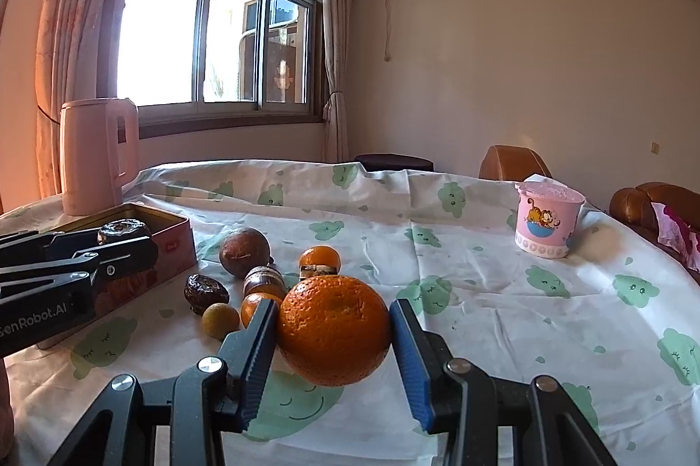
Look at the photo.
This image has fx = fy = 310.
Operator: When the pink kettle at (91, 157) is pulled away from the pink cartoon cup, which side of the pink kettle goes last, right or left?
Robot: right
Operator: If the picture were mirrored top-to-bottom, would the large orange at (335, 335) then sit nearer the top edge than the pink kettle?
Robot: yes
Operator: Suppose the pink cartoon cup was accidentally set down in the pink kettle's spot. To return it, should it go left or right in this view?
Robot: right
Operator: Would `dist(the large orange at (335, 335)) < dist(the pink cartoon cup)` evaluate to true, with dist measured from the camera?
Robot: yes
